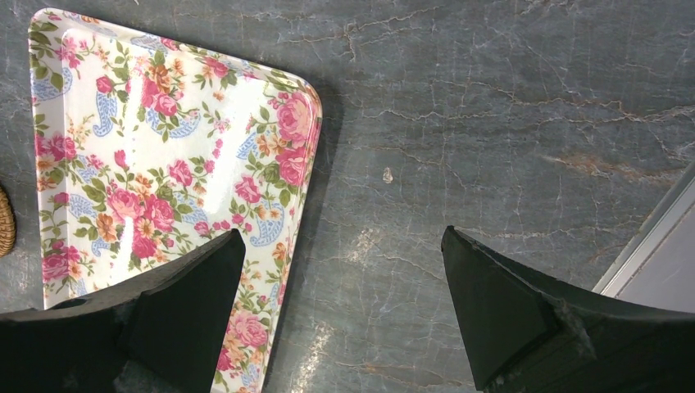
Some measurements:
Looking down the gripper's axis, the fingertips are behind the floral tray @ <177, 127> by 0.115 meters.
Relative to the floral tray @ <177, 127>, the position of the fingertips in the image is lower.
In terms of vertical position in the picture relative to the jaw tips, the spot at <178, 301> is further down.
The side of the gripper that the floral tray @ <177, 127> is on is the left.
